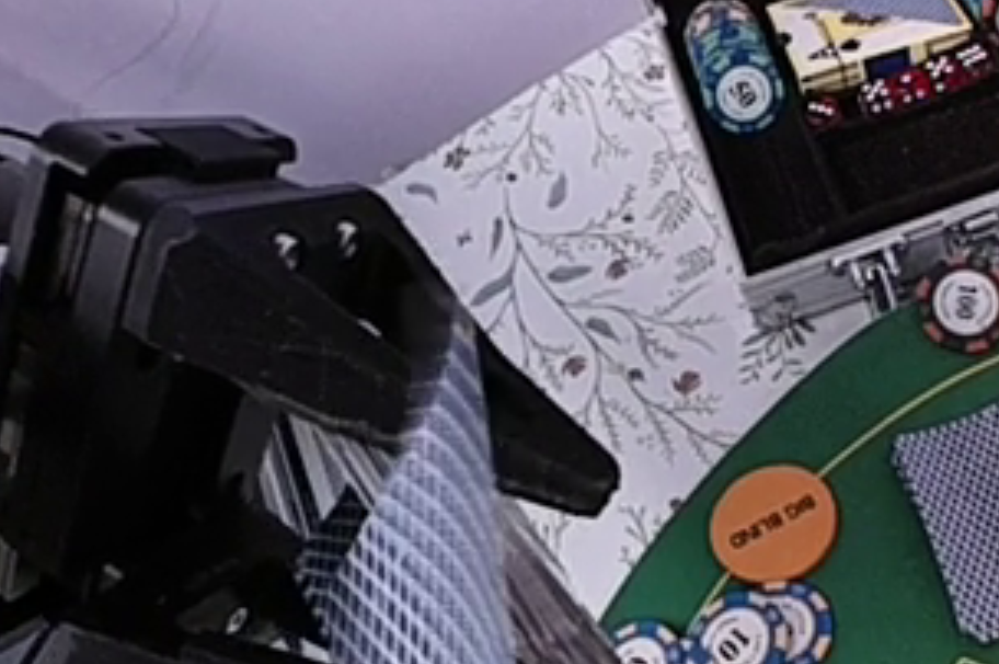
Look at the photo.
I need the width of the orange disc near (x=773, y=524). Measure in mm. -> Around 48 millimeters, I'd say.
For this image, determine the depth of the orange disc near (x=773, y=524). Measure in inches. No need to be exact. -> Roughly 16 inches.
